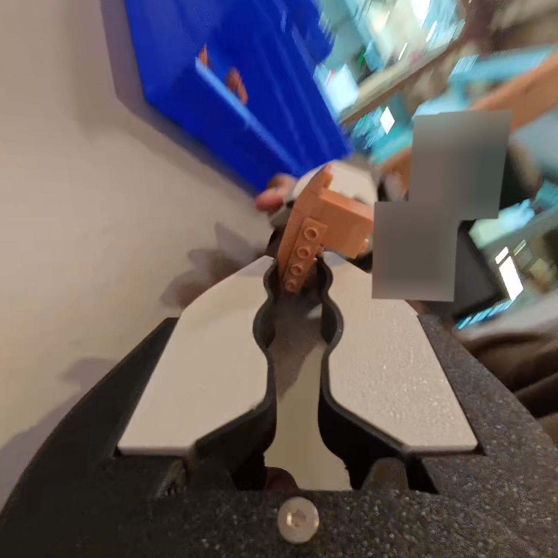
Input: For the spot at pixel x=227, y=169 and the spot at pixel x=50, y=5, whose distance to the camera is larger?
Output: The spot at pixel x=227, y=169.
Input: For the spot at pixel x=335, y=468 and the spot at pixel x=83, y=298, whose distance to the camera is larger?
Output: The spot at pixel x=335, y=468.
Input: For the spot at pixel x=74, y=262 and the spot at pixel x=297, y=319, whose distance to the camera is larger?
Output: The spot at pixel x=297, y=319.
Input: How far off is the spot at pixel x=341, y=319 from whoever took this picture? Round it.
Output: 9cm.
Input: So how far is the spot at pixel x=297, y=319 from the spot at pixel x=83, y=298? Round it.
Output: 19cm.
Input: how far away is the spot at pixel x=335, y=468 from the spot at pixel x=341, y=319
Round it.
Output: 21cm.
